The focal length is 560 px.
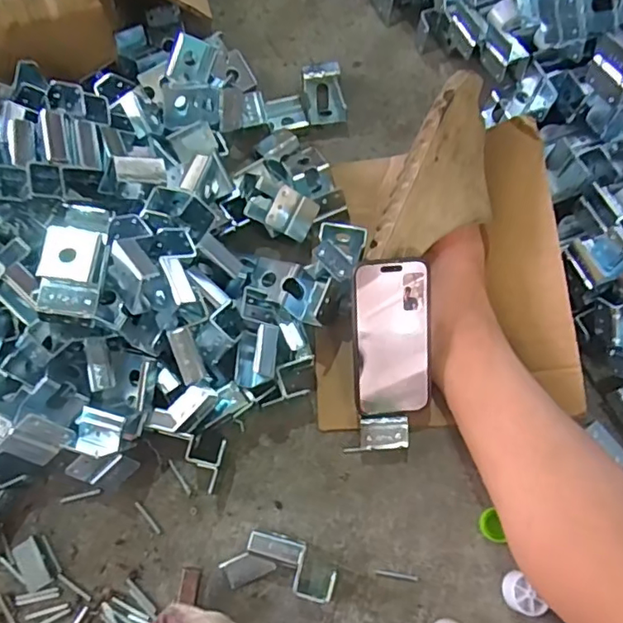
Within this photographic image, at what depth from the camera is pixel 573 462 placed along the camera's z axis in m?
0.45

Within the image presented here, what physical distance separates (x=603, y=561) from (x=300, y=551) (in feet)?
0.78

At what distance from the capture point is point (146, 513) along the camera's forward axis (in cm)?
53.0

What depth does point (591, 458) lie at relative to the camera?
45.4 cm

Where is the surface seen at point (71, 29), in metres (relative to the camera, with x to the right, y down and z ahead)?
(-0.258, -0.303, 0.599)

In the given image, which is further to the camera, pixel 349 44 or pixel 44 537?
pixel 349 44

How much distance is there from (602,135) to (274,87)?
0.38 metres

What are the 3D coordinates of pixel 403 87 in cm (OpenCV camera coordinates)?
(11.5, -28.1, 69.9)

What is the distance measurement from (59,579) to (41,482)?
0.296 feet

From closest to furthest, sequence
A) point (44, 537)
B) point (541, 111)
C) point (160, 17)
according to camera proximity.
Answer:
point (44, 537) < point (541, 111) < point (160, 17)

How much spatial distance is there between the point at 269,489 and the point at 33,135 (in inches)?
15.83

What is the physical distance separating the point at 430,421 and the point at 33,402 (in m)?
0.37

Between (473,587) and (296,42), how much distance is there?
0.66 m

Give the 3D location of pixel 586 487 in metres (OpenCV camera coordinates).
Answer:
(0.216, 0.138, 0.439)

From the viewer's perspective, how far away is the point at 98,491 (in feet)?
1.77

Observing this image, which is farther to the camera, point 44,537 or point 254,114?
point 254,114

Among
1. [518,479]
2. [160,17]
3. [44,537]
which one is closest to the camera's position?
[518,479]

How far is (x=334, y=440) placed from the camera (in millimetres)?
554

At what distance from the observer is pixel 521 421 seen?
1.577 feet

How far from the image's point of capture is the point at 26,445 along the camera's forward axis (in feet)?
1.60

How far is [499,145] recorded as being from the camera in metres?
0.55

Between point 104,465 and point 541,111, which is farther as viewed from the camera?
point 541,111

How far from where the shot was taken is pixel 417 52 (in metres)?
0.71
